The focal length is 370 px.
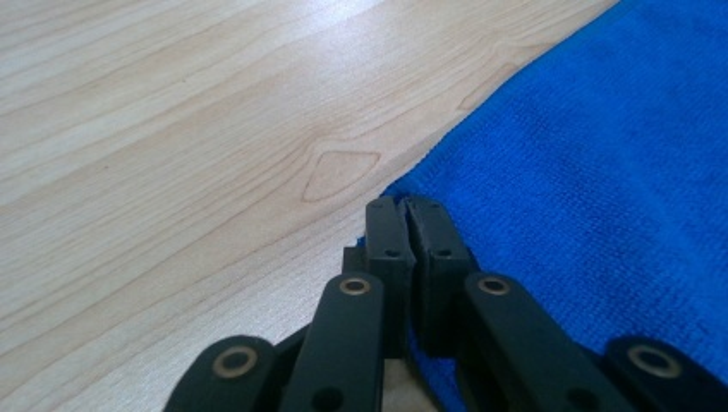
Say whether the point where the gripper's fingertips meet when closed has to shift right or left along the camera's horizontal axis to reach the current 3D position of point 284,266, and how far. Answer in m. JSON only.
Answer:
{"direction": "left", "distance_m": 0.033}

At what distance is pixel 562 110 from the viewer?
0.13m

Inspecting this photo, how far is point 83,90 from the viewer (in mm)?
135

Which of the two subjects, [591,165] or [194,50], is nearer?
[591,165]

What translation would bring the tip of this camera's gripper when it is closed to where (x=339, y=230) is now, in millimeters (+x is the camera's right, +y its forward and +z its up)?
(-18, 3, 0)

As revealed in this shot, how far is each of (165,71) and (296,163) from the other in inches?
2.60

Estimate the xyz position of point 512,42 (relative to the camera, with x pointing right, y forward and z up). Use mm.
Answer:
(64, 160, 71)

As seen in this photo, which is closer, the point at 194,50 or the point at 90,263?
the point at 90,263

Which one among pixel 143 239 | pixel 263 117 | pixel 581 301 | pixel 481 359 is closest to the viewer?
pixel 481 359

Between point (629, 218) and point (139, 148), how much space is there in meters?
0.15

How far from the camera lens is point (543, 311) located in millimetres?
64

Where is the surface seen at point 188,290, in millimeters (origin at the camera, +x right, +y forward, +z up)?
(-50, 106, -24)

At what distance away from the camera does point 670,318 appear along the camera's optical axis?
8.8cm

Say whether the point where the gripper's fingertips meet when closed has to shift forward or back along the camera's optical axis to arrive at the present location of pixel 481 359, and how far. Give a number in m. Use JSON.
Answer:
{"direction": "back", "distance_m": 0.045}

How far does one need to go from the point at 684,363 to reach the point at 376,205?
7.4 centimetres

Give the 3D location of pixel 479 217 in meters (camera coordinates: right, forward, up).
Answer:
(0.031, 0.099, -0.003)

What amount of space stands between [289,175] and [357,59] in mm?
60

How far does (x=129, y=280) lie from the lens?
4.18 inches

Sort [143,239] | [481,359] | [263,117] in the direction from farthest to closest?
[263,117], [143,239], [481,359]

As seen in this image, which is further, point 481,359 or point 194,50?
point 194,50

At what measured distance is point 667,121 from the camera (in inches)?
5.16

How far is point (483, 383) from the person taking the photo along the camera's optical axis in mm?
67

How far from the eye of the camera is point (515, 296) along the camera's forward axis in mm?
69

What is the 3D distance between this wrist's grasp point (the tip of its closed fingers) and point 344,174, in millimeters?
27

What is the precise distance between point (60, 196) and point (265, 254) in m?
0.07

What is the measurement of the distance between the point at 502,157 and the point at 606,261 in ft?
0.13

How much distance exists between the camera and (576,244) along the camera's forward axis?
0.10m
